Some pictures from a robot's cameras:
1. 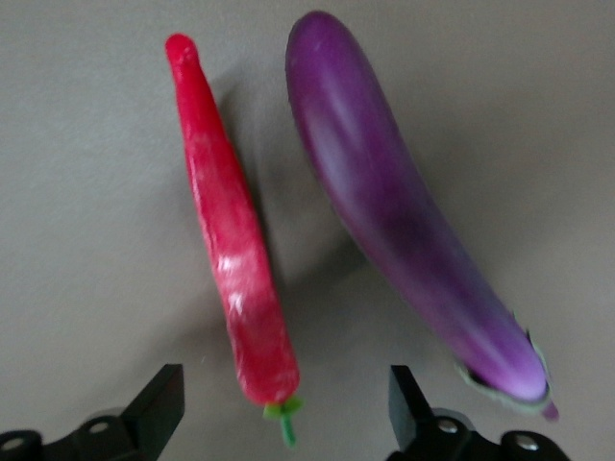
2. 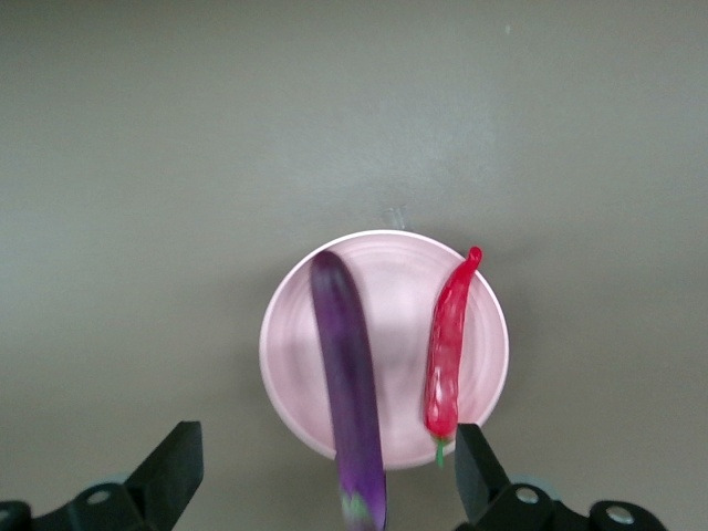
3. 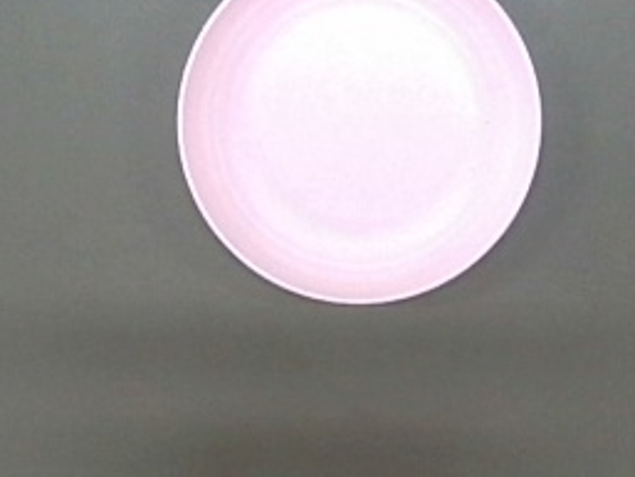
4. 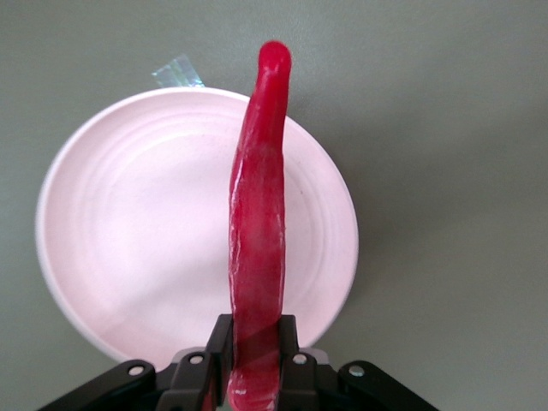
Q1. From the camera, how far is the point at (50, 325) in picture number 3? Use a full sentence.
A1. The depth at the point at (50, 325) in picture number 3 is 0.564 meters.

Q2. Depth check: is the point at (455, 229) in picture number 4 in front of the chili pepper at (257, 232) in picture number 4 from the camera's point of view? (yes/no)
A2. no

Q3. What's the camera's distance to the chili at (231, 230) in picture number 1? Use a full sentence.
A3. In camera coordinates, the chili at (231, 230) in picture number 1 has a depth of 0.155 meters.

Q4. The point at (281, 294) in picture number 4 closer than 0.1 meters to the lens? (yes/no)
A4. no

